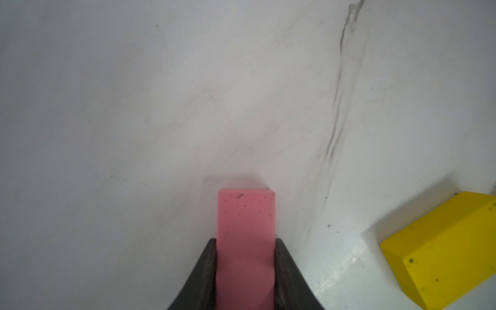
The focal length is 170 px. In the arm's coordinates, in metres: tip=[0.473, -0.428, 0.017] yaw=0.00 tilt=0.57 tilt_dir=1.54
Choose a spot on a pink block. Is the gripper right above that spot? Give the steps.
Pink block: pixel (245, 277)
Spot straight below the gripper: (246, 249)
Gap right in the image ≈ 0.000 m
Gap up in the image ≈ -0.008 m
Image right, in the arm's axes = (cos(yaw), sin(yaw)) = (cos(0.00), sin(0.00)) = (1.000, 0.000)
Image up, in the arm's axes = (-sin(yaw), cos(yaw)) = (0.000, 1.000)
Move = gap right × image right + gap up × image up = 0.000 × (1.000, 0.000) + (-0.008) × (0.000, 1.000) = (0.000, -0.008) m
Goal = tip + move = (0.473, -0.428) + (0.000, -0.008) = (0.473, -0.436) m
Length of the move = √(0.000² + (-0.008)²) = 0.008 m
Lined up (within 0.02 m)? 0.008 < 0.02, so yes
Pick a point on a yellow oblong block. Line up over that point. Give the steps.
Yellow oblong block: pixel (440, 255)
Spot straight below the gripper: (246, 249)
Gap right in the image ≈ 0.095 m
Gap up in the image ≈ 0.000 m
Image right, in the arm's axes = (cos(yaw), sin(yaw)) = (cos(0.00), sin(0.00)) = (1.000, 0.000)
Image up, in the arm's axes = (-sin(yaw), cos(yaw)) = (0.000, 1.000)
Move = gap right × image right + gap up × image up = 0.095 × (1.000, 0.000) + 0.000 × (0.000, 1.000) = (0.095, 0.000) m
Goal = tip + move = (0.473, -0.428) + (0.095, 0.000) = (0.568, -0.428) m
Length of the move = √(0.095² + 0.000²) = 0.095 m
Lined up before moving (within 0.02 m)? 0.095 ≥ 0.02, so no
